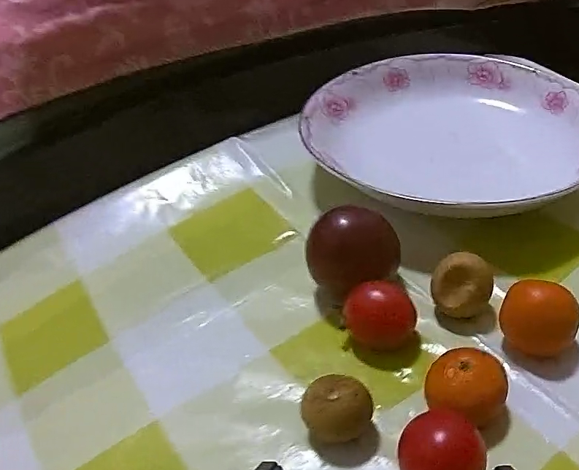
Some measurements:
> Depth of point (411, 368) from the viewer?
8.2 in.
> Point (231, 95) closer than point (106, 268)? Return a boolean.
False
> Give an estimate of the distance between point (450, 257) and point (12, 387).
8.3 in.
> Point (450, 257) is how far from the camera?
8.6 in.
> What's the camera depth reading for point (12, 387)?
9.1 in.
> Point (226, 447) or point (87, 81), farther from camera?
Point (87, 81).
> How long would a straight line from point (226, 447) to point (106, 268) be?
5.4 in.
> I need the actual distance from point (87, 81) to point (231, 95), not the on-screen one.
3.8 in.
